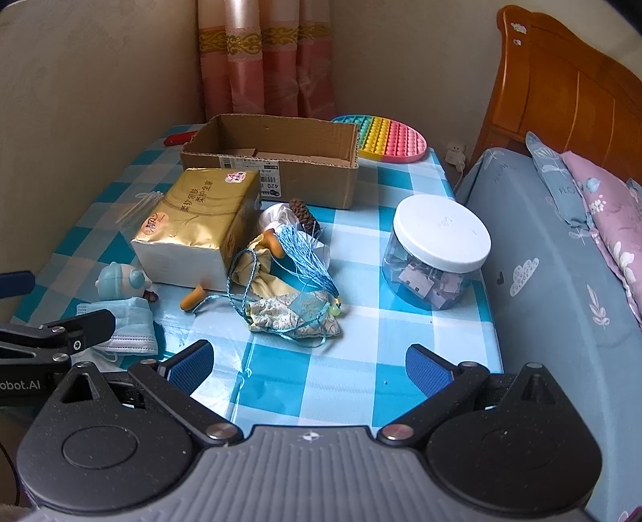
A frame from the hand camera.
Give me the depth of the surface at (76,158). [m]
0.321 m
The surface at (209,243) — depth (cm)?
24.2 cm
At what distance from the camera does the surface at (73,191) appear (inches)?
13.1 in
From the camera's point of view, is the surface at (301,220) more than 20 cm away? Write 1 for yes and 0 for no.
1
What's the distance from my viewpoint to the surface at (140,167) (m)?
0.445 m
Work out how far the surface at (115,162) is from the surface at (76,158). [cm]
9.8 cm
